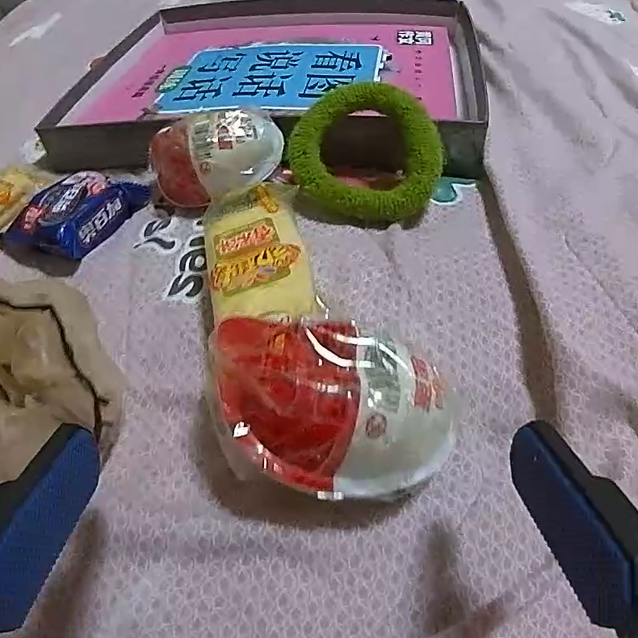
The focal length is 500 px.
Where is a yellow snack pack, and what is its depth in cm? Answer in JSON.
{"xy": [256, 255], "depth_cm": 19.3}
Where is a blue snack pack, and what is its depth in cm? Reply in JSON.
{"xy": [68, 219], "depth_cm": 24.3}
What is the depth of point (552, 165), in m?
0.259
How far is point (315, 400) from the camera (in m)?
0.122
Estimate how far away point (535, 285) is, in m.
0.186
